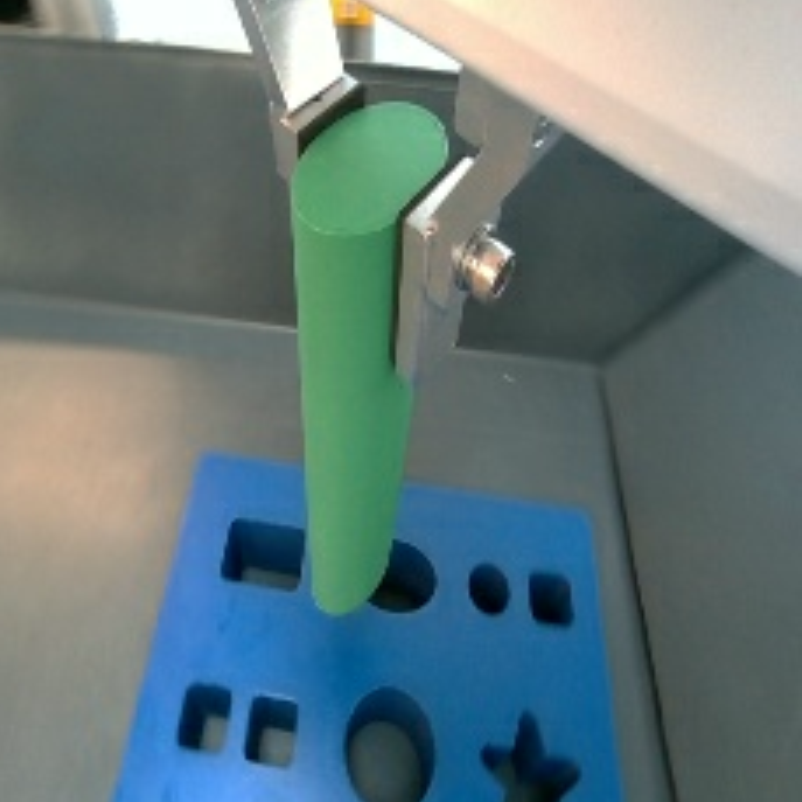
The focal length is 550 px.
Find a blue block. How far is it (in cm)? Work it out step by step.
Pixel: (253, 698)
Edges: (152, 660), (604, 660)
Span in pixels = 604 - 152 = 452 px
True span ≈ 22.7 cm
Distance from the camera = focal length · true span / span in pixels = 550 · 22.7 / 452 = 27.6 cm
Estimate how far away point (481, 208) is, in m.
0.106
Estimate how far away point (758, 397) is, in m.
0.321
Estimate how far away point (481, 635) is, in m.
0.280
